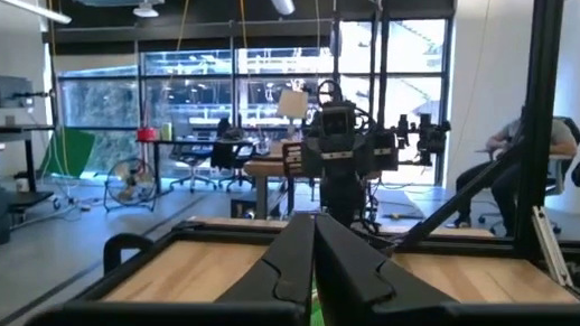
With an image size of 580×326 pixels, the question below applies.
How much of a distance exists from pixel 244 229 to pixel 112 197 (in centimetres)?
418.1

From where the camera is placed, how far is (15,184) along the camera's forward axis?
14.195ft

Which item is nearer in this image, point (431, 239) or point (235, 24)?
point (431, 239)

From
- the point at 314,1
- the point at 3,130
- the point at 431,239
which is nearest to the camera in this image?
the point at 431,239

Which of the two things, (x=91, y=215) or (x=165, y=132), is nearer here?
(x=91, y=215)

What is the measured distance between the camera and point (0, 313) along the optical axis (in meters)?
2.03

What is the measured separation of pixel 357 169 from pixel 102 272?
2.62 meters

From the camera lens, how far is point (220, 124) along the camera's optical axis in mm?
4774

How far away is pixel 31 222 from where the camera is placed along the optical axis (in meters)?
3.71

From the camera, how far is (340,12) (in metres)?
4.52

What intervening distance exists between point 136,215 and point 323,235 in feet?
14.18

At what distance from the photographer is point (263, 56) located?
4.77 m

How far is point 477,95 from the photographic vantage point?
160.15 inches

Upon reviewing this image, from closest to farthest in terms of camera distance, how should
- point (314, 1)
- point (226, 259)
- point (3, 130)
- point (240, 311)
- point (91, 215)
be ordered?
1. point (240, 311)
2. point (226, 259)
3. point (3, 130)
4. point (91, 215)
5. point (314, 1)

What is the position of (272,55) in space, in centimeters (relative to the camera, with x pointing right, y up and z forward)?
(-23.1, 140.2, 475.4)

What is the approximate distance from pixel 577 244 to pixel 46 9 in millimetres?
5808

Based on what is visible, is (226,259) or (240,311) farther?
(226,259)

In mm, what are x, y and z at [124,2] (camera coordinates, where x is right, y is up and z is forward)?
(-2151, 2081, 4662)

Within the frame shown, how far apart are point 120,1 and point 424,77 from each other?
399.6cm

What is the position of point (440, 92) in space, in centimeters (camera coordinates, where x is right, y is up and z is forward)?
(183.0, 85.8, 446.3)

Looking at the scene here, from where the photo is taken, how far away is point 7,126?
142.56 inches

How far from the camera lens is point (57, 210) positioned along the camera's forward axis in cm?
411.8

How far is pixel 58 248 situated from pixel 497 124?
14.859 feet
